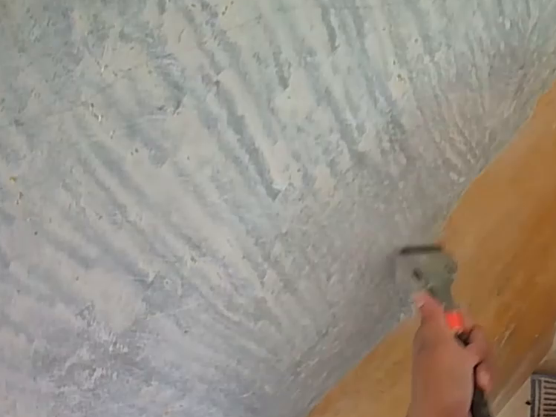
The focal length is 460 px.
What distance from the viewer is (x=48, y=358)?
0.22m

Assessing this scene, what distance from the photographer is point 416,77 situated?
296mm

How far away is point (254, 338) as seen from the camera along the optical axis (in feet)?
1.07

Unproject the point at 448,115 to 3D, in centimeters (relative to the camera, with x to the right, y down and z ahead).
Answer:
(12.9, -7.8, 34.0)

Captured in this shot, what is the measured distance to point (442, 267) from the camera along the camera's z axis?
0.41 m

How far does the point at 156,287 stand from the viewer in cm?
25.3

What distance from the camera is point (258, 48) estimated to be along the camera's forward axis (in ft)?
0.73

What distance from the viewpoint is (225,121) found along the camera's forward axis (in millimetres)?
232

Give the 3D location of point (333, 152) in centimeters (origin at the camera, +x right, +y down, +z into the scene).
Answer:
(3.3, -3.6, 28.8)

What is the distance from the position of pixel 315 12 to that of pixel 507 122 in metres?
0.26

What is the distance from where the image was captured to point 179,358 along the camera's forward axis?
0.29 m

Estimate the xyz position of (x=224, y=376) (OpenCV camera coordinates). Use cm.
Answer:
(-4.4, 12.1, 32.5)

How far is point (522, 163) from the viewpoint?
45.9cm
